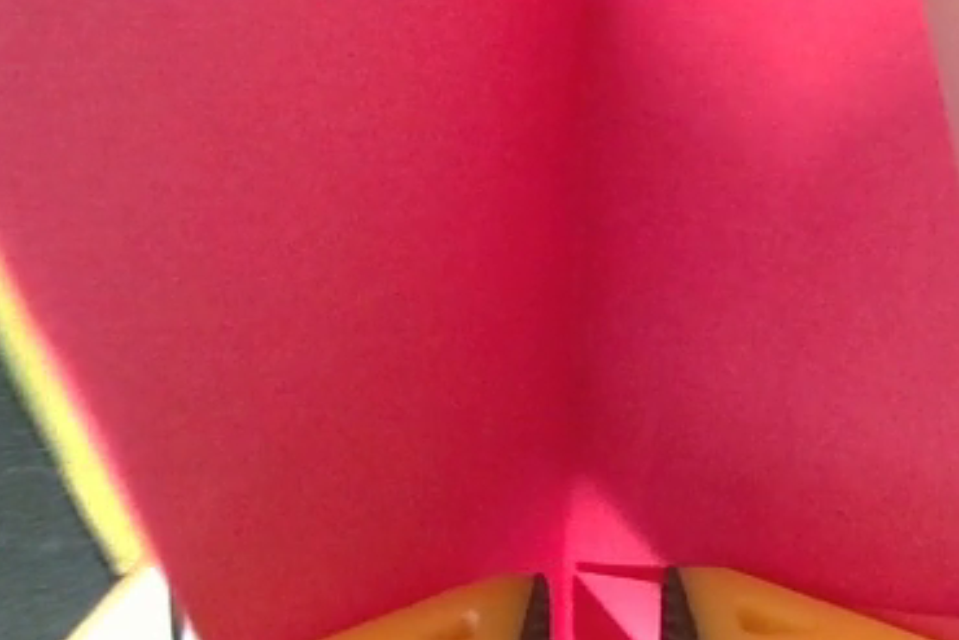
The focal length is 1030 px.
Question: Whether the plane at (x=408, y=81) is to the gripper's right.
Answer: no

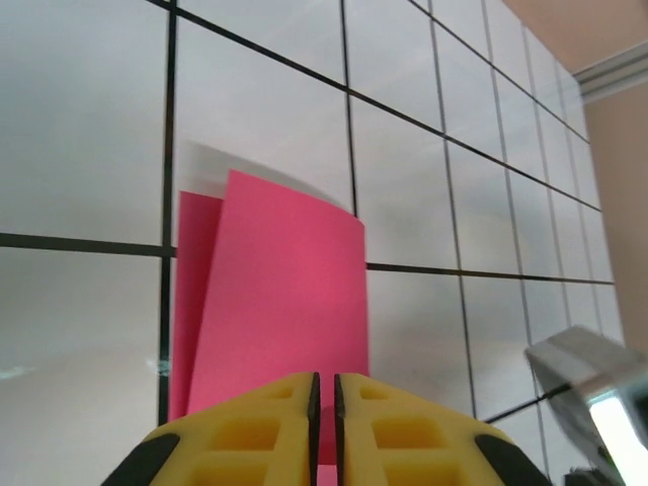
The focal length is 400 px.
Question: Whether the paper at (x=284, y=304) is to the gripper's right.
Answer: no

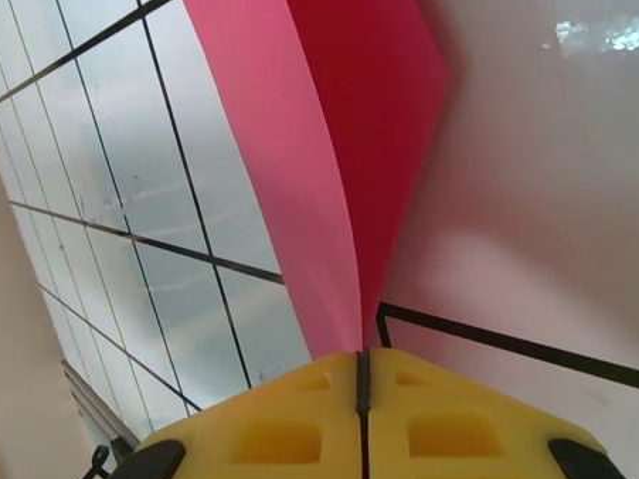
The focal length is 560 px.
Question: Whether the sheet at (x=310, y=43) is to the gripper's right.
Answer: no

